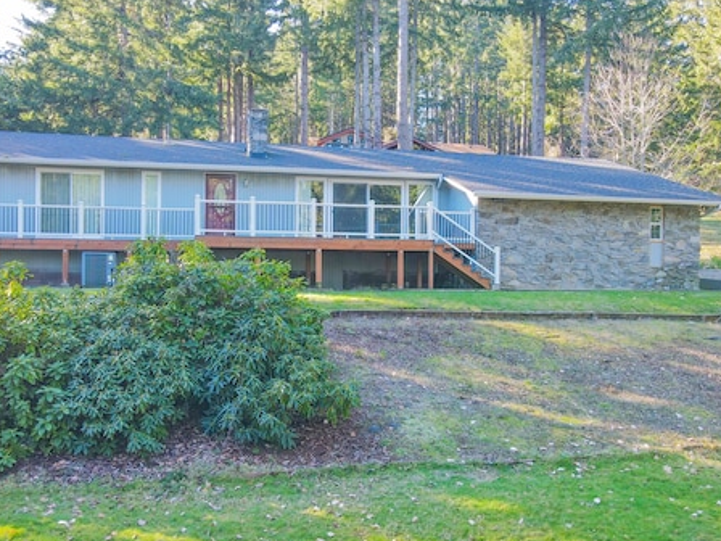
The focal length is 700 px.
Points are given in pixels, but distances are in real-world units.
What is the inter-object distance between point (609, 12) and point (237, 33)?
14.8m

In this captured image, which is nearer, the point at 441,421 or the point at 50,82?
the point at 441,421

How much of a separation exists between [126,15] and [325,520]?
3007 cm

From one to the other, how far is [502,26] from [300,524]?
157 ft

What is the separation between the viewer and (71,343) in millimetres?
6533

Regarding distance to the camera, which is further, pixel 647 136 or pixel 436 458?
pixel 647 136

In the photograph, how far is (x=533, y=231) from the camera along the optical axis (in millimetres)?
16209

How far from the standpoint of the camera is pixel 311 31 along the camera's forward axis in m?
30.5

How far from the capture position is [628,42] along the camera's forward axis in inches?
1086

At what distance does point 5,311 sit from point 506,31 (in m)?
41.0

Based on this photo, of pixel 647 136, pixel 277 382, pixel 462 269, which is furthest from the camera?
pixel 647 136

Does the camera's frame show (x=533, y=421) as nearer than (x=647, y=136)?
Yes

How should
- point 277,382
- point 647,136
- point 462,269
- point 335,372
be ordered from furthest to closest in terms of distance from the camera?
point 647,136
point 462,269
point 335,372
point 277,382

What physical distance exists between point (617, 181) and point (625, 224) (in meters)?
2.00

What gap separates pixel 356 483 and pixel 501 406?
2.67 metres

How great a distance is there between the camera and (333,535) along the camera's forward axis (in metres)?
4.69

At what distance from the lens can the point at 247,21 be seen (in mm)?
29737

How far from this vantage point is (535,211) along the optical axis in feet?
53.4

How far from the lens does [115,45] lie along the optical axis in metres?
29.4

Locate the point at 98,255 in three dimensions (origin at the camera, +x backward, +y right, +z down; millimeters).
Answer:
(-14496, -5469, -314)

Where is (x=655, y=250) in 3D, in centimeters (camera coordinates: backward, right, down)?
(-1700, 709, -47)

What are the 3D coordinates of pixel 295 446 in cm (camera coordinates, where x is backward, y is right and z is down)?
(-647, -61, 166)

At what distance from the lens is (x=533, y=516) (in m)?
5.08
